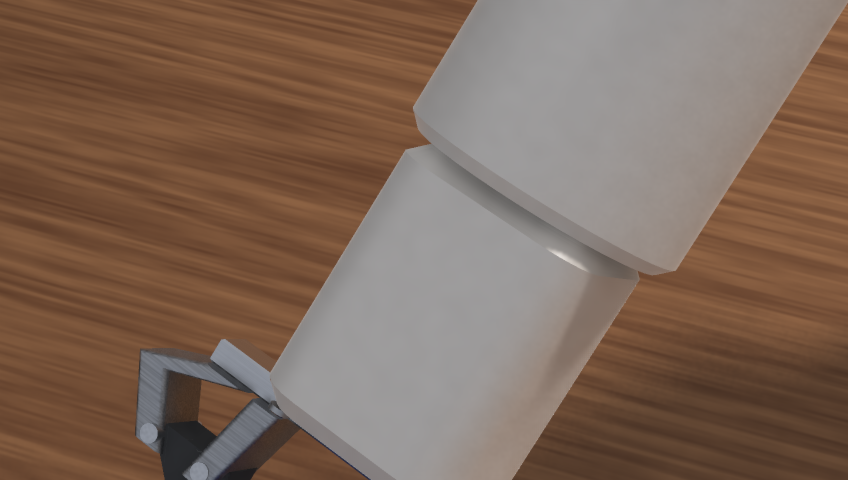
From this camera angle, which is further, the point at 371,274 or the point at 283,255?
the point at 283,255

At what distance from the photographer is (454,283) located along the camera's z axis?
34.8cm

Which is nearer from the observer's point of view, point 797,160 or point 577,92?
point 577,92

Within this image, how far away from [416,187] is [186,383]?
83mm

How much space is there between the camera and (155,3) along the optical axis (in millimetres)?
705

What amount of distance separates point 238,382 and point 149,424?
2.2 centimetres

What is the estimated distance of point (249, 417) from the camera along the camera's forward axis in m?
0.381

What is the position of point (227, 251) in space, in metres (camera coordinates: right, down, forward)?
(-0.068, 0.004, 0.610)

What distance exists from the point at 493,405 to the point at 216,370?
71mm

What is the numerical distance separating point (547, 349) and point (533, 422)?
3.0 centimetres

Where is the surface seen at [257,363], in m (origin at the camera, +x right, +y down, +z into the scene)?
(-0.037, 0.027, 0.387)

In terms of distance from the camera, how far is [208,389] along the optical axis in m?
0.567

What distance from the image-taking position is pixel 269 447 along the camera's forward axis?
0.393 metres

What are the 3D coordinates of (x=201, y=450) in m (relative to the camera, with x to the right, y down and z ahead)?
(-0.049, 0.046, 0.389)

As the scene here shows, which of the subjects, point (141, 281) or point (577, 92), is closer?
point (577, 92)

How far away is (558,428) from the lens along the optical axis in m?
0.555

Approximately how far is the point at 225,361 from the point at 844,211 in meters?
0.302

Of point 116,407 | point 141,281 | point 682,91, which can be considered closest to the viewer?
point 682,91

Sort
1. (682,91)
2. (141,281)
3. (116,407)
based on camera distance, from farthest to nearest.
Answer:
1. (141,281)
2. (116,407)
3. (682,91)

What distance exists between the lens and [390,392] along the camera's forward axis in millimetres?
351

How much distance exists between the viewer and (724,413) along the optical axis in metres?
0.558

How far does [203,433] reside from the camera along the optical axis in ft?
1.312
